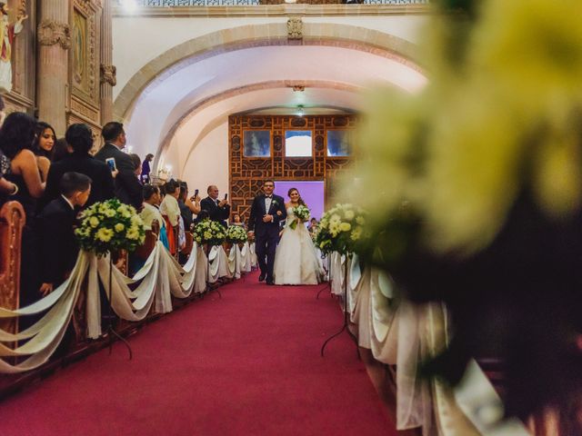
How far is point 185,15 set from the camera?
515 inches

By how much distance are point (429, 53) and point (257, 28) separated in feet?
43.8

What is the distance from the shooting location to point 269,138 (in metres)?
20.5

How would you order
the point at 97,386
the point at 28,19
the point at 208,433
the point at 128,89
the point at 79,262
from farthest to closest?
the point at 128,89
the point at 28,19
the point at 79,262
the point at 97,386
the point at 208,433

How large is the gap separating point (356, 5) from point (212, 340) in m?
10.4

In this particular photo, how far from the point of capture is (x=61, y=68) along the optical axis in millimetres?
7930

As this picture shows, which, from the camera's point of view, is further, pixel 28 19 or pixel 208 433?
pixel 28 19

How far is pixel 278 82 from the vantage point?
17.3m

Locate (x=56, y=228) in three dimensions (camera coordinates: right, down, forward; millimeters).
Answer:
(-1440, 64, 3654)

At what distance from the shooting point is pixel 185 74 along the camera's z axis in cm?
1477

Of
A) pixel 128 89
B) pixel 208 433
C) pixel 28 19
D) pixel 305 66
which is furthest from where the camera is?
pixel 305 66

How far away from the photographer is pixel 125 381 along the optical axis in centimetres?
317

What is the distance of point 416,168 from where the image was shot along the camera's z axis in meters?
0.42

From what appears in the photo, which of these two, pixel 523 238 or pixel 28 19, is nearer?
pixel 523 238

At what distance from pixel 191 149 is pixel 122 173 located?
607 inches

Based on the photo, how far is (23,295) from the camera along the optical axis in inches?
140

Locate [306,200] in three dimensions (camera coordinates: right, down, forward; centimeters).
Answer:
(52, -61, 2045)

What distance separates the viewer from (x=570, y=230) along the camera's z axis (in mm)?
396

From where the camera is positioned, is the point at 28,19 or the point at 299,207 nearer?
the point at 28,19

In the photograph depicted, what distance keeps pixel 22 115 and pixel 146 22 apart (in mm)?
10278

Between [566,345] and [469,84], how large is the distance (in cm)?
19

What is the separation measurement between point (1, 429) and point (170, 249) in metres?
4.71

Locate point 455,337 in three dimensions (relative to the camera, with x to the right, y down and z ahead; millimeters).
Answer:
(115, 84, 416)
